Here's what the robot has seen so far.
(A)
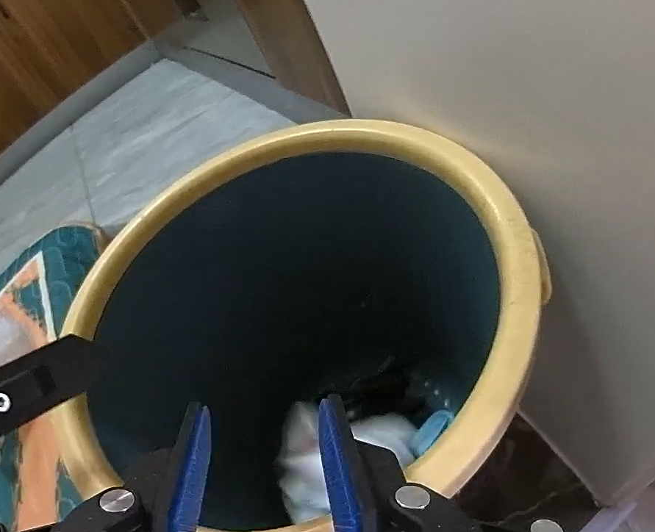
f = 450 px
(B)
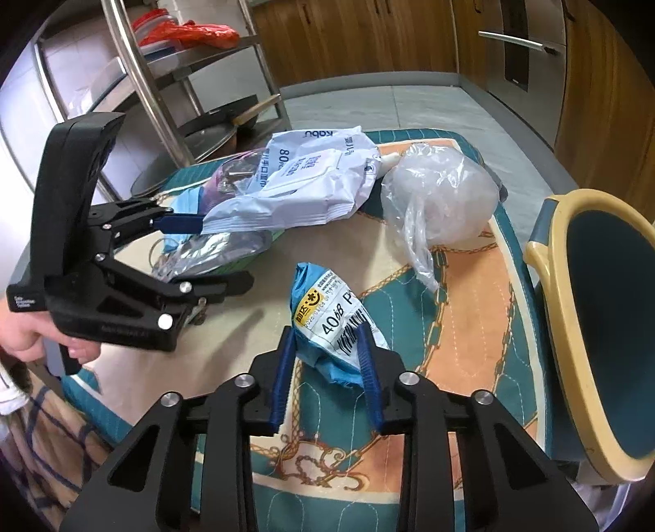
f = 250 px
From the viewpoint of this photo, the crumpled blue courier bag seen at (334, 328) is 11.5 centimeters away.
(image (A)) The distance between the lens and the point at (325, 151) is 28.4 centimeters.
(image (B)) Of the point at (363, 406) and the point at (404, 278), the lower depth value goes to the point at (363, 406).
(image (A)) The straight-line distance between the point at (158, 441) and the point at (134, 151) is 96.3 centimeters.
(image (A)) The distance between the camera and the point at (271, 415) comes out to 39.4 centimeters.
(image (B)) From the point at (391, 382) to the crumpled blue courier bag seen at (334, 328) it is 4.1 centimeters.
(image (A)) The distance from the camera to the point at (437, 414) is 37.4 centimeters.
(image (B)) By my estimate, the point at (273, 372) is 8.5 centimeters from the camera.
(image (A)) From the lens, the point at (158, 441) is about 25.0 centimeters away.
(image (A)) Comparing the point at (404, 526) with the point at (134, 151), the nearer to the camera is the point at (404, 526).
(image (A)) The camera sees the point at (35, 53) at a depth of 124.3 centimeters.
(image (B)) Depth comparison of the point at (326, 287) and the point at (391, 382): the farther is the point at (326, 287).
